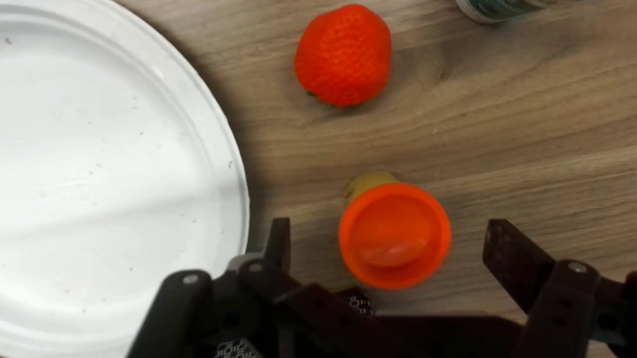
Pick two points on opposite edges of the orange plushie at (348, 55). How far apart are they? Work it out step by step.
Physical span ≈ 4.3 cm
Endpoints: (295, 55), (391, 55)
Apparent span = 391 − 295 = 96 px
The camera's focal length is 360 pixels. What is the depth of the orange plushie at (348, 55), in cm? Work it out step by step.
Depth = focal length × physical span / apparent span = 360 × 4.3 / 96 = 16.1 cm
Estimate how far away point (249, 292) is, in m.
0.107
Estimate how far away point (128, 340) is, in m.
0.226
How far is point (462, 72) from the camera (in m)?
0.198
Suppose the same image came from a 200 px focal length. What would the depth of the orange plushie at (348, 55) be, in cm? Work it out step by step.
Depth = focal length × physical span / apparent span = 200 × 4.3 / 96 = 9.0 cm
